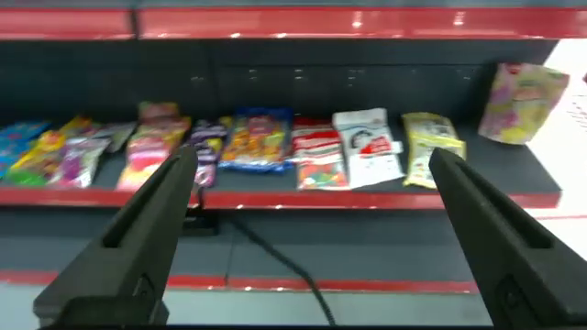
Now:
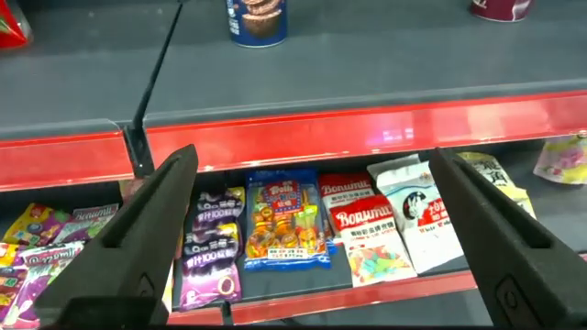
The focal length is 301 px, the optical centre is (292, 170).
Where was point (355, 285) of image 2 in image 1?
[299, 189]
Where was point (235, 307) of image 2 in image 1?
[206, 192]
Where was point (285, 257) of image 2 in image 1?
[249, 162]
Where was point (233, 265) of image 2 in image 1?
[210, 165]
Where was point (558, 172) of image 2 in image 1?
[497, 132]
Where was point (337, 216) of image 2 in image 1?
[296, 141]
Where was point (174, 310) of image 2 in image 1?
hidden
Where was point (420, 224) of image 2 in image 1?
[361, 152]
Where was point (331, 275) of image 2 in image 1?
[283, 181]
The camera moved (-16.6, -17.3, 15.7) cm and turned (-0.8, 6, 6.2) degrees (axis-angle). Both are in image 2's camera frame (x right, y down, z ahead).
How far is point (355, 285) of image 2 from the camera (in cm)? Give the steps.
Same point in image 1: (299, 189)
Lens distortion: small
With the camera's turn undone = (299, 189) rotated by (0.8, -6, -6.2) degrees = (269, 186)
Disparity in y = 186 - 285 = -99 px
Pixels from centre = 186 - 170 = 16 px
Depth = (focal length · move down - pixels from centre · move ahead) / disparity = (301 · (-17.3) - 16 · 15.7) / (-99) = (-5207.3 - 251.2) / (-99) = -5458.5 / (-99) = 55.1 cm
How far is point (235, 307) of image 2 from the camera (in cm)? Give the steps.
Same point in image 1: (206, 192)
Lens distortion: small
With the camera's turn undone = (206, 192) rotated by (0.8, -6, -6.2) degrees = (174, 200)
Disparity in y = 200 - 307 = -107 px
Pixels from centre = 200 - 170 = 30 px
Depth = (focal length · move down - pixels from centre · move ahead) / disparity = (301 · (-17.3) - 30 · 15.7) / (-107) = (-5207.3 - 471) / (-107) = -5678.3 / (-107) = 53.1 cm
